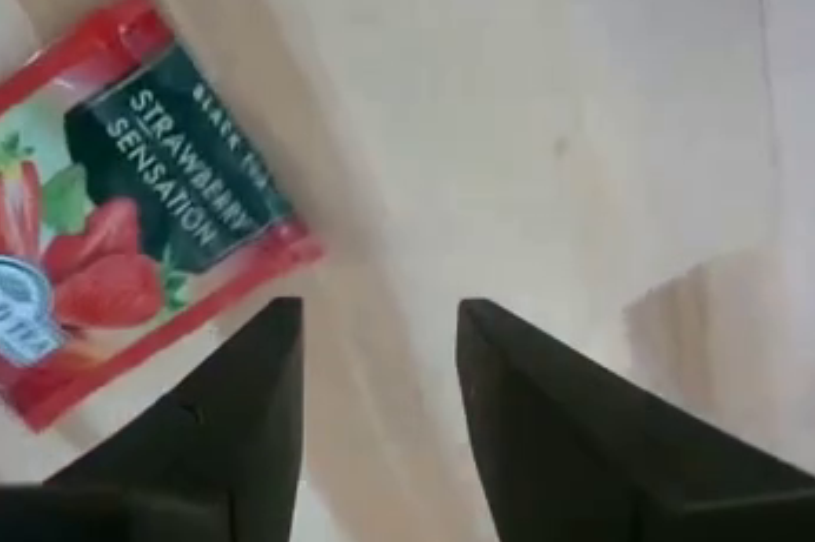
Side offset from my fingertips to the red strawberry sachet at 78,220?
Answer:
5.5 cm to the left
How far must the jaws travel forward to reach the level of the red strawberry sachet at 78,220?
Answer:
4.0 cm
